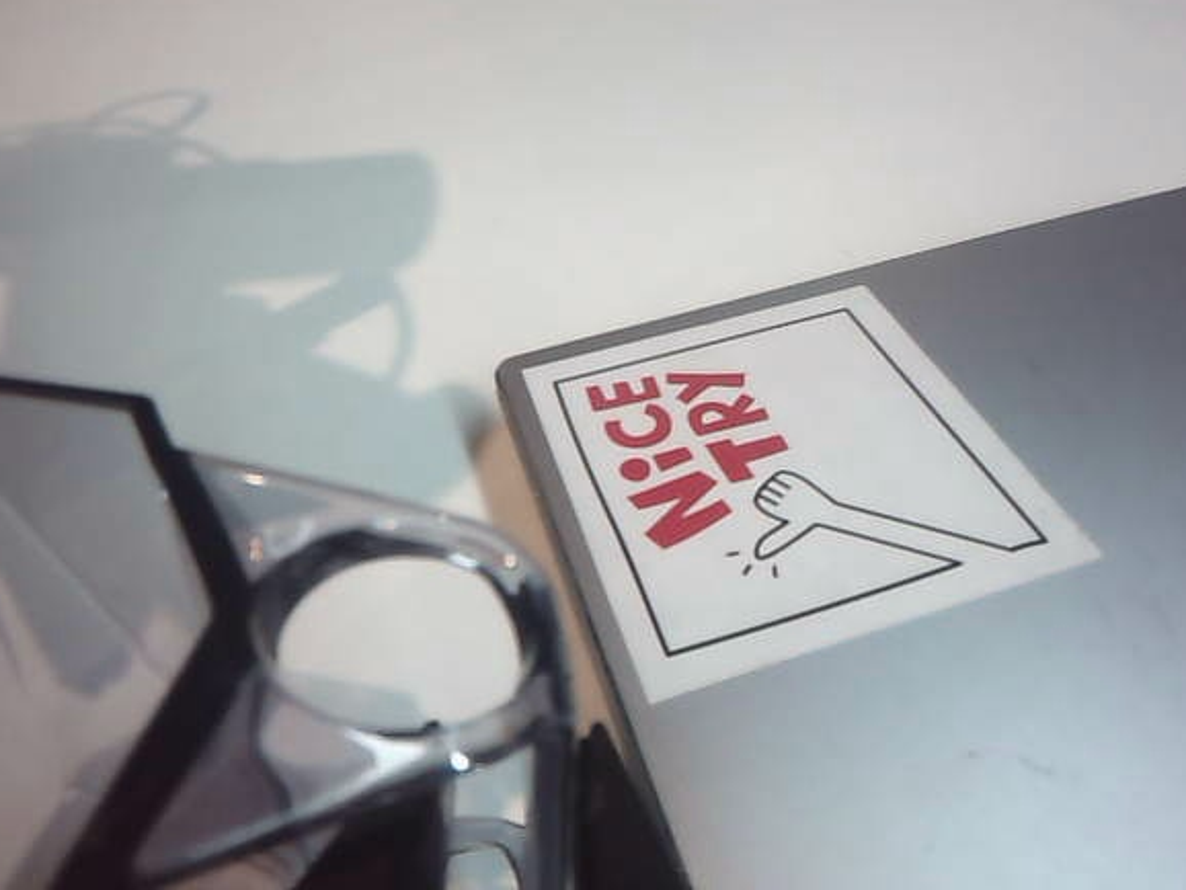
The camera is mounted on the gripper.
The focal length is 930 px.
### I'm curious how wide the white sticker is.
3.5 inches

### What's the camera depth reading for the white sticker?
7.5 inches

